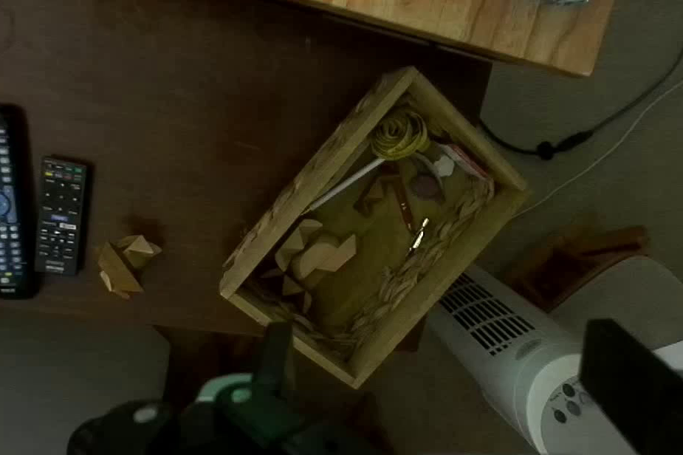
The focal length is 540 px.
The estimated depth of the shorter remote at [60, 233] from the camera is 602mm.
The true length of the shorter remote at [60, 233], not its pixel size, is 128mm.
